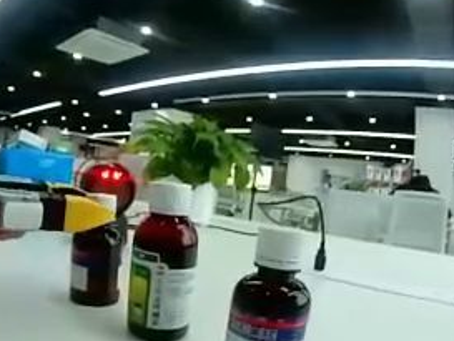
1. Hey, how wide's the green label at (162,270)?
4.5 cm
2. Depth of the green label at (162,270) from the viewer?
23.9 cm
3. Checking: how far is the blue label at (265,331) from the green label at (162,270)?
8.8 cm
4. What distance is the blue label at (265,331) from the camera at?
18.0 cm
